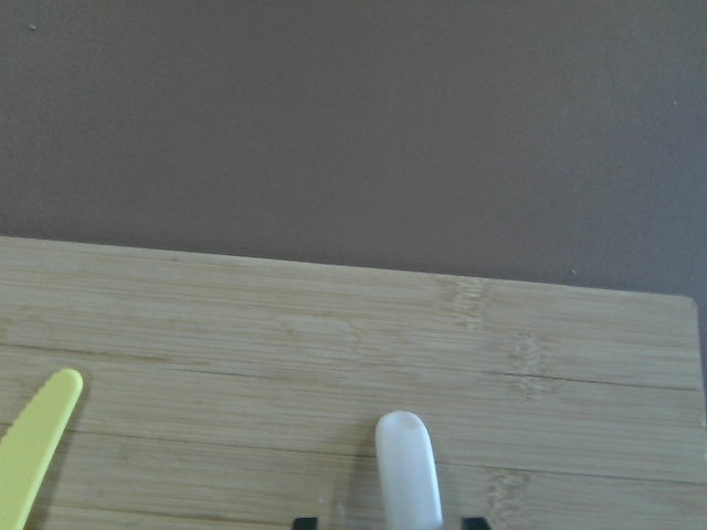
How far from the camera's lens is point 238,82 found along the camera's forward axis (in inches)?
8.65

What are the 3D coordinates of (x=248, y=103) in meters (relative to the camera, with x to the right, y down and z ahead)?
(-0.045, -0.070, 0.217)

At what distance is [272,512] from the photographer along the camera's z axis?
0.534 ft

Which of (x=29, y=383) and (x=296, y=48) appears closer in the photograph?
(x=29, y=383)

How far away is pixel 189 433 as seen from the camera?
16.8 centimetres

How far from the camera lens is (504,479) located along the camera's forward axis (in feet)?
0.55

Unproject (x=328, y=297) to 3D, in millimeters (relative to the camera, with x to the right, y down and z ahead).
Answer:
(-9, 10, 182)

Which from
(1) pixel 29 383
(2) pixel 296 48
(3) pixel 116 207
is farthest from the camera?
(2) pixel 296 48

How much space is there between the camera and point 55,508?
0.523 ft

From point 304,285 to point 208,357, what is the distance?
4.1 centimetres

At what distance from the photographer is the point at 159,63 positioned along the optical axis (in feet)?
0.72

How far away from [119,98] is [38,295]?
90 mm

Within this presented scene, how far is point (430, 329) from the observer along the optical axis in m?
0.18

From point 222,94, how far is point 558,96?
145 mm

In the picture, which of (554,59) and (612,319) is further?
(554,59)

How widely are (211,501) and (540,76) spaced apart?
0.21 meters

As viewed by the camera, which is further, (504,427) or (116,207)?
(116,207)

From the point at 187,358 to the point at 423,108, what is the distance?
0.14m

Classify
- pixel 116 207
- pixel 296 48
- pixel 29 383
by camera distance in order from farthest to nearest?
pixel 296 48, pixel 116 207, pixel 29 383

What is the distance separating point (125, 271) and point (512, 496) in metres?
0.15

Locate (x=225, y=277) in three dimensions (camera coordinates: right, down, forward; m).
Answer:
(-0.045, 0.003, 0.182)

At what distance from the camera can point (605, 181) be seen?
0.21m

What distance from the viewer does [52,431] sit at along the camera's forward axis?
0.16 meters
